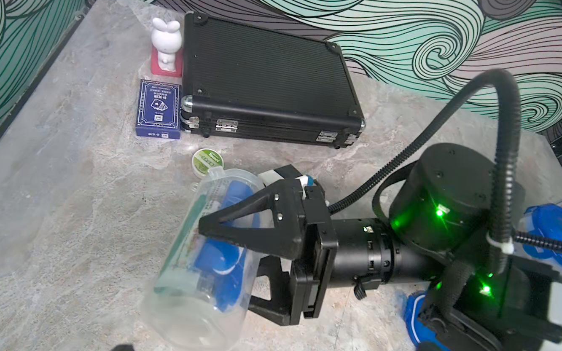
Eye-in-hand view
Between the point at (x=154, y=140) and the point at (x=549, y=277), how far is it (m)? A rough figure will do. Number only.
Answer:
0.45
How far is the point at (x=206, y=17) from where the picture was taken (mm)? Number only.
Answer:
487
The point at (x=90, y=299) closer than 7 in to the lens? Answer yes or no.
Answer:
No
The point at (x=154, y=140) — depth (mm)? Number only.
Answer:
419
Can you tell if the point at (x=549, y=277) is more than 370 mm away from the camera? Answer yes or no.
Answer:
No
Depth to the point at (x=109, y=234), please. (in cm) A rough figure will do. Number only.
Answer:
34
